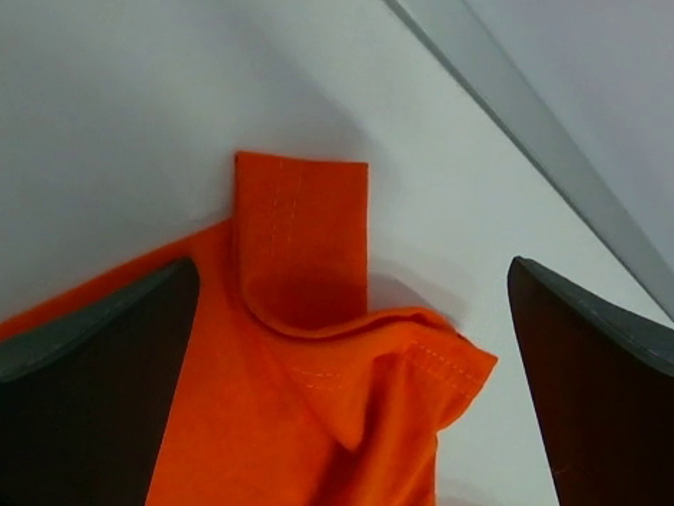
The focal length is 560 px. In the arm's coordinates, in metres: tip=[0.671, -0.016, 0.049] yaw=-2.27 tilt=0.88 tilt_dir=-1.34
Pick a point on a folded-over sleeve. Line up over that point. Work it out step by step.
Folded-over sleeve: pixel (303, 240)
Spot straight below the gripper: (298, 247)
Offset right in the image ≈ 0.001 m
Offset up in the image ≈ 0.002 m
Image right, in the arm's axes = (cos(yaw), sin(yaw)) = (cos(-2.27), sin(-2.27)) = (-0.644, -0.765)
Image up, in the arm's axes = (-sin(yaw), cos(yaw)) = (0.765, -0.644)
Move = offset right × image right + offset up × image up = 0.001 × (-0.644, -0.765) + 0.002 × (0.765, -0.644) = (0.001, -0.002) m
Target = tip + move = (0.671, -0.016) + (0.001, -0.002) = (0.672, -0.018) m
Length of the move = √(0.001² + (-0.002)²) = 0.002 m
Lined up before the move (within 0.02 m)? 0.002 < 0.02, so yes
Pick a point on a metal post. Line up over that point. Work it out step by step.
Metal post: pixel (496, 68)
Spot straight below the gripper: (298, 247)
Offset right in the image ≈ 0.109 m
Offset up in the image ≈ 0.054 m
Image right, in the arm's axes = (cos(yaw), sin(yaw)) = (cos(-2.27), sin(-2.27)) = (-0.644, -0.765)
Image up, in the arm's axes = (-sin(yaw), cos(yaw)) = (0.765, -0.644)
Move = offset right × image right + offset up × image up = 0.109 × (-0.644, -0.765) + 0.054 × (0.765, -0.644) = (-0.029, -0.118) m
Target = tip + move = (0.671, -0.016) + (-0.029, -0.118) = (0.642, -0.134) m
Length of the move = √((-0.029)² + (-0.118)²) = 0.122 m
Lined up before the move (within 0.02 m)? 0.122 ≥ 0.02, so no
